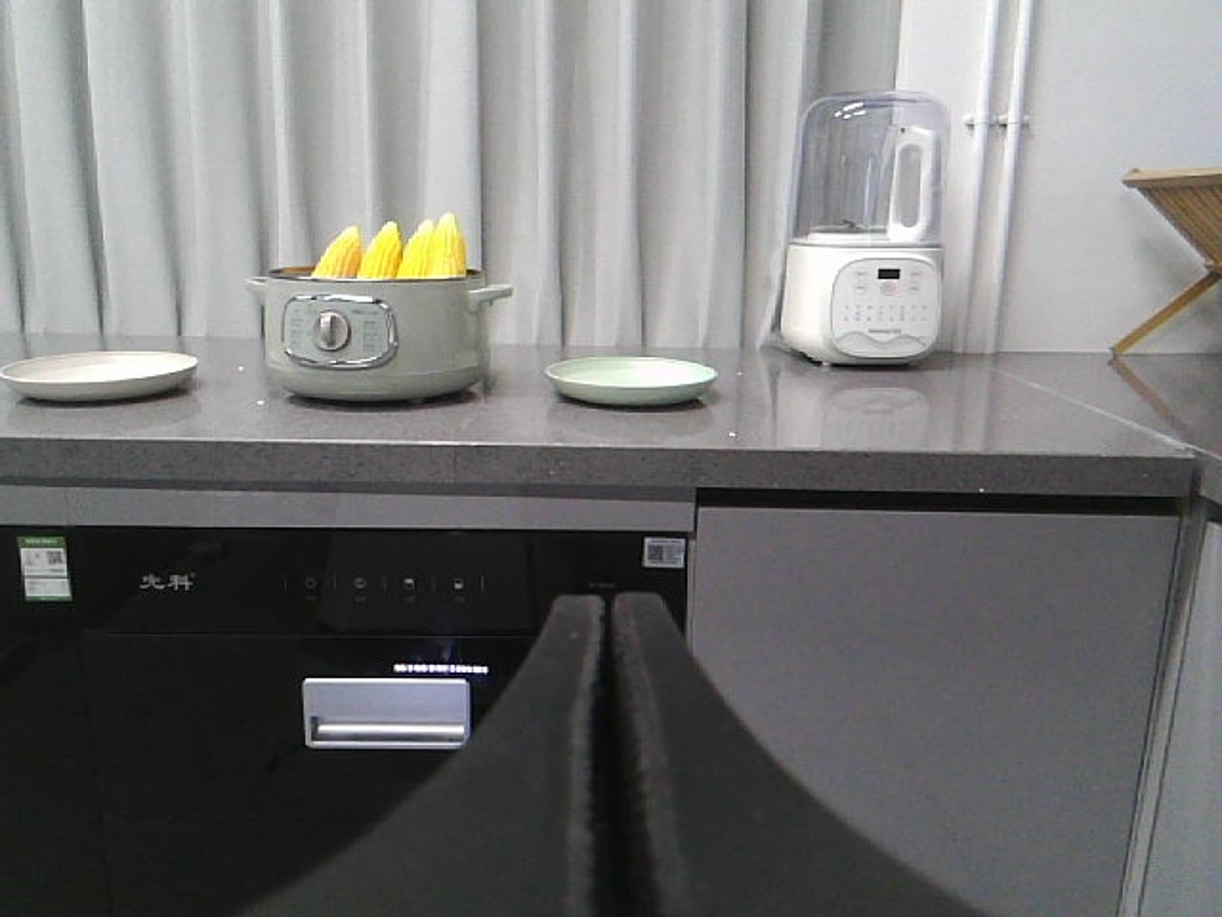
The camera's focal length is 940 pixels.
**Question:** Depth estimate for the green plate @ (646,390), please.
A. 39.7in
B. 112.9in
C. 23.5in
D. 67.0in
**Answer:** A

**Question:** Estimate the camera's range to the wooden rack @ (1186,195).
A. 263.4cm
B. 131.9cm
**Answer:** B

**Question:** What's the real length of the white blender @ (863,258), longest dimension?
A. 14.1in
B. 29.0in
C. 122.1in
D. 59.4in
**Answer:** A

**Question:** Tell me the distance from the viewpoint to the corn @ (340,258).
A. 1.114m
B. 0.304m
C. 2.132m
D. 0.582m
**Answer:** A

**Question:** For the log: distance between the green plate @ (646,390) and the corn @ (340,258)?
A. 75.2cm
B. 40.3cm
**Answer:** B

